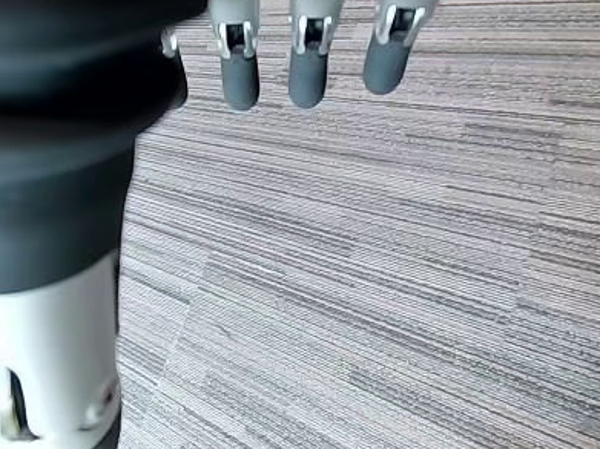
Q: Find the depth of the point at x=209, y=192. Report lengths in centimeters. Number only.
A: 82.5
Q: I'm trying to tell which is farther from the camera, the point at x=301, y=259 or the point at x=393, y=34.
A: point at x=301, y=259
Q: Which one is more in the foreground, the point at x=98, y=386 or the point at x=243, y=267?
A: point at x=98, y=386
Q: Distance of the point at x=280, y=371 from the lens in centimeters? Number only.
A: 69.0
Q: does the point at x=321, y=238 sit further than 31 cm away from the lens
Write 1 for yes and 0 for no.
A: 1
